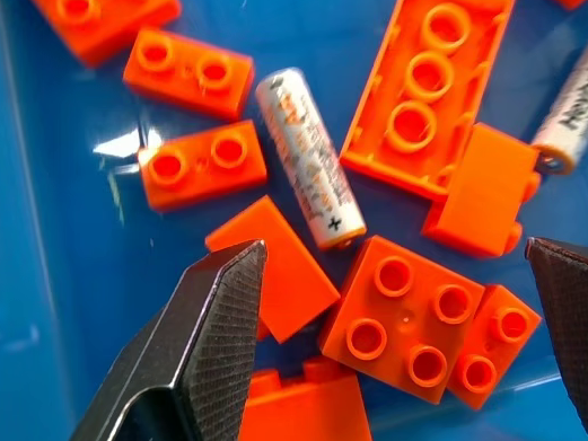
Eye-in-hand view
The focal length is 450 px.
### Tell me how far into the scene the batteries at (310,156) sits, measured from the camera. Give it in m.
0.122 meters

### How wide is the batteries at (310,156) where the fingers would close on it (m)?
0.015 meters

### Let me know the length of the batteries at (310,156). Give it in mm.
51 millimeters

